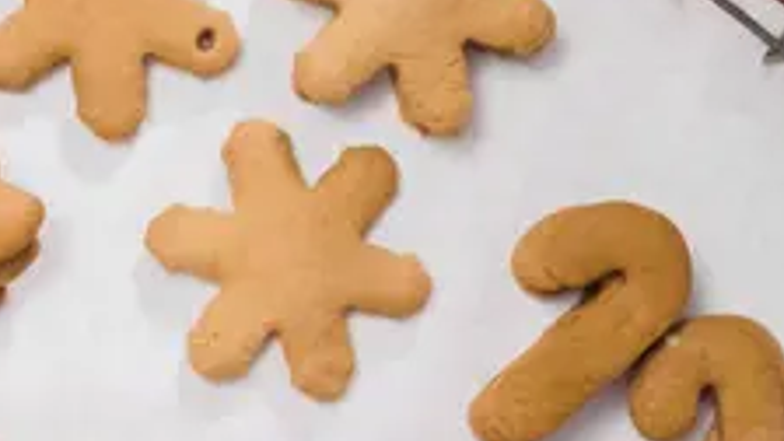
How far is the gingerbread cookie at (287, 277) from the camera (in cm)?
78.9
